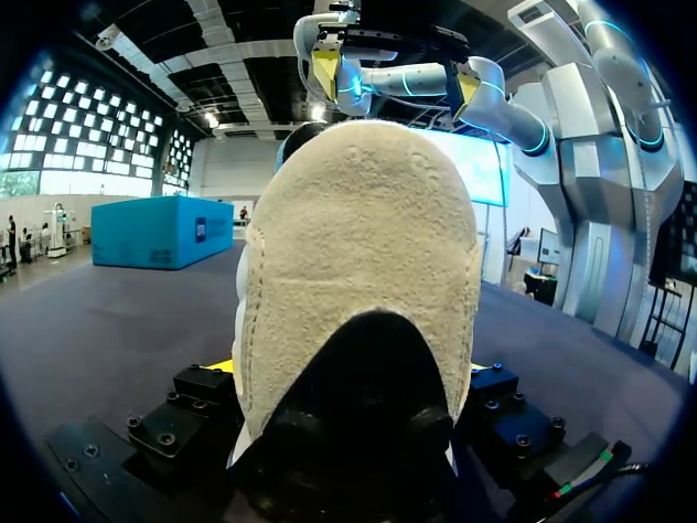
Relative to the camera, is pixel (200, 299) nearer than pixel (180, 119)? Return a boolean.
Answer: true
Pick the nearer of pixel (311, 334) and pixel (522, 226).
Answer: pixel (311, 334)
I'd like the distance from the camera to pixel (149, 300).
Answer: 20.2cm
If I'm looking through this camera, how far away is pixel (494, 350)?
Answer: 17.0cm
